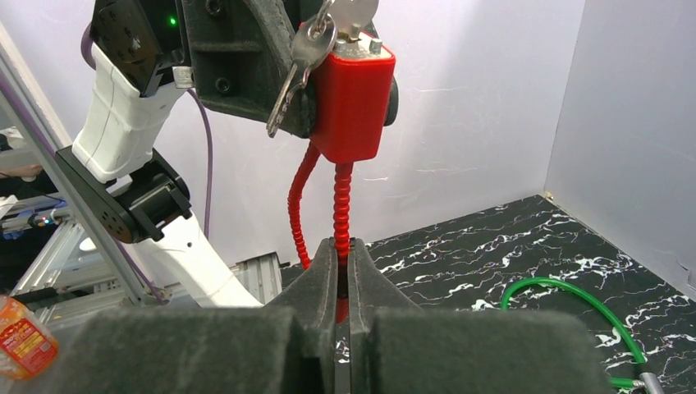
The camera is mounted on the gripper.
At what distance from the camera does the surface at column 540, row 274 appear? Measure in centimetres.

approx. 71.6 centimetres

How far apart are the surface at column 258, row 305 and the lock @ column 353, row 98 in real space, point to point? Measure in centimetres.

approx. 47.3 centimetres

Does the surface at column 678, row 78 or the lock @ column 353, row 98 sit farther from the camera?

the surface at column 678, row 78

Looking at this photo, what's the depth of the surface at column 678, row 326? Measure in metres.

approx. 0.593 metres

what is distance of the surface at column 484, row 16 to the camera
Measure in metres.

approx. 0.685 metres

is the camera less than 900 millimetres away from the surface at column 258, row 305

yep

